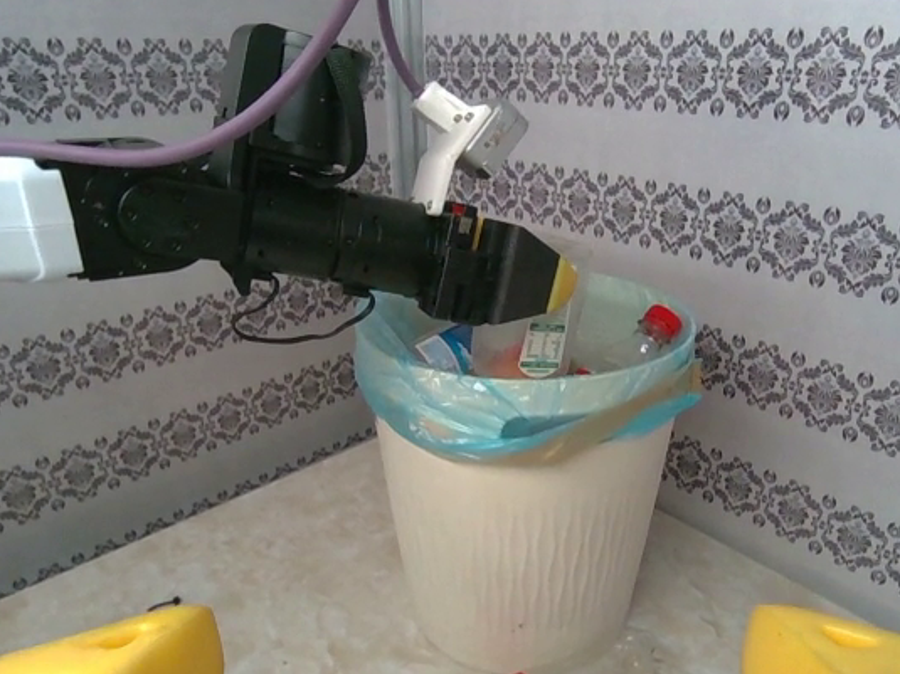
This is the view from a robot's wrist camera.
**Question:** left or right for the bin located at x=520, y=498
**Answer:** Looks like right.

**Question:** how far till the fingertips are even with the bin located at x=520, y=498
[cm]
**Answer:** 31.9 centimetres or so.

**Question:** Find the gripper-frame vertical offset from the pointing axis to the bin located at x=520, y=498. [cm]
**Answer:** The gripper should go 20.1 centimetres down.

